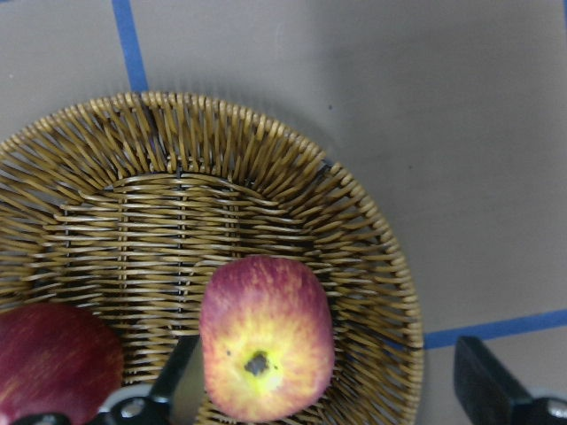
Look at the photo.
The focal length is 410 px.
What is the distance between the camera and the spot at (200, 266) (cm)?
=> 21.1 cm
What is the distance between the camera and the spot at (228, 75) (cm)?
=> 21.0 cm
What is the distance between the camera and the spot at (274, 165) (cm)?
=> 19.6 cm
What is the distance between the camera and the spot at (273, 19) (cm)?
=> 20.9 cm
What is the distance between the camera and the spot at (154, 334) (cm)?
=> 21.3 cm
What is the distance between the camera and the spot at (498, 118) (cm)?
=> 21.7 cm
